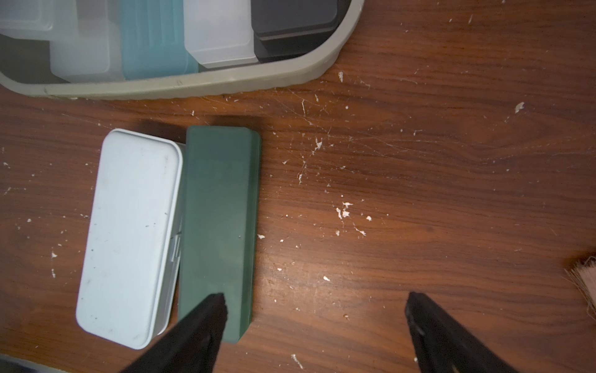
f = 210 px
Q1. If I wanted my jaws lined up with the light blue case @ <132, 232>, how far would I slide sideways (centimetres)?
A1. left: 17.7 cm

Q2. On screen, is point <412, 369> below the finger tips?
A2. yes

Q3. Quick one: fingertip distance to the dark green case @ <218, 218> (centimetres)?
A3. roughly 14.0 cm

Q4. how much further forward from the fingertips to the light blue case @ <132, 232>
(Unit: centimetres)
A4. roughly 10.6 cm

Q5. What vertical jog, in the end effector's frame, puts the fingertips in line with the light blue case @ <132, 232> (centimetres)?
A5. down: 4.5 cm

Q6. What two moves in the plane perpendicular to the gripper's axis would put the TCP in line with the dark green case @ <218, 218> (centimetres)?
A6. left: 8.6 cm, down: 2.9 cm

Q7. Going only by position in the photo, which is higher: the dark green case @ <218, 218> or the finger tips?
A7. the dark green case @ <218, 218>

